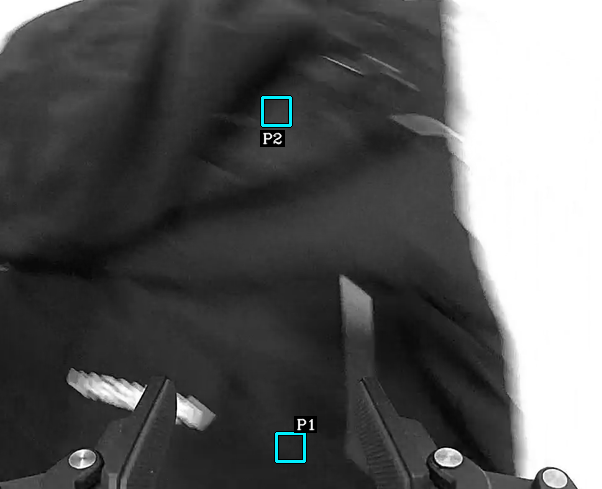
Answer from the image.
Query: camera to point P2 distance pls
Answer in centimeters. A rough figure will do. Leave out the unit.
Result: 22
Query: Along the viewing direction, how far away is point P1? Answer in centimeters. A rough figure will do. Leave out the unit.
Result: 15
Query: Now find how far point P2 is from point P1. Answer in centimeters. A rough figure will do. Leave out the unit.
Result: 18
